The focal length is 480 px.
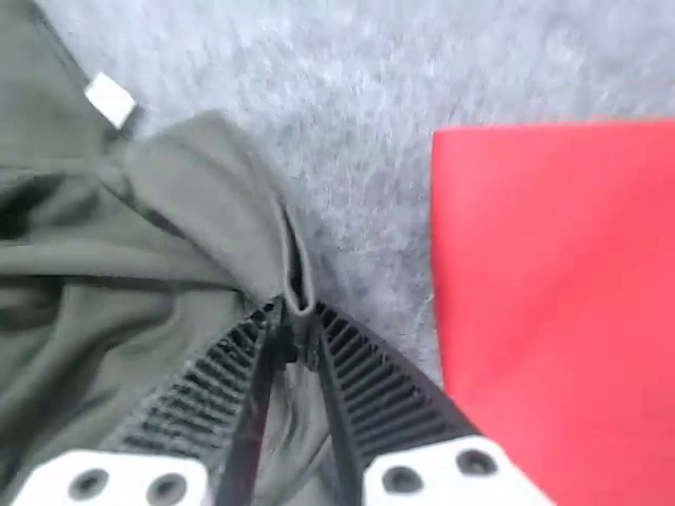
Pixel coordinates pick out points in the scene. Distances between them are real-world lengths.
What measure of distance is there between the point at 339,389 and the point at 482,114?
14.8 cm

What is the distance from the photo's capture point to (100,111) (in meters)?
0.200

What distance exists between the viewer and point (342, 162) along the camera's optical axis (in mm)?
201

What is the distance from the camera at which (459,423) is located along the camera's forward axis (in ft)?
0.281

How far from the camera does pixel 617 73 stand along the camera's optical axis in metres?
0.203

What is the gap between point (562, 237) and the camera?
0.176m

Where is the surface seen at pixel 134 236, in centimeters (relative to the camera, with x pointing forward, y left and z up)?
(17.6, 7.2, 0.4)

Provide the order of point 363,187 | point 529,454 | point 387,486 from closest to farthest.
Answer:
1. point 387,486
2. point 529,454
3. point 363,187

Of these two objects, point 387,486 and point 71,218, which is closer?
point 387,486

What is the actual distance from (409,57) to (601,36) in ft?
0.270

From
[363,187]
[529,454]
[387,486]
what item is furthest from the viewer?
[363,187]

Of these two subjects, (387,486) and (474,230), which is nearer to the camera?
(387,486)

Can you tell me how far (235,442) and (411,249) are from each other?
0.127 meters

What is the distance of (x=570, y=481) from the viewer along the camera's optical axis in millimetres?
167

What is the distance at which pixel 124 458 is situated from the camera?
0.075 metres

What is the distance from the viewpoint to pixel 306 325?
12.4 centimetres

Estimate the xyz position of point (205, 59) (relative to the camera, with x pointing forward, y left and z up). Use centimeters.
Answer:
(20.3, 5.3, 7.9)

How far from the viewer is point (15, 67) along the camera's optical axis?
193 millimetres

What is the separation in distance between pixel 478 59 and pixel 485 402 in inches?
5.46

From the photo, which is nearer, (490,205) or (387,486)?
(387,486)

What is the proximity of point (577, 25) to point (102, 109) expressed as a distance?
20.3 centimetres

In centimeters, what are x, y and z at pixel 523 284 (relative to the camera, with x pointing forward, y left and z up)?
(17.6, -7.0, -1.4)
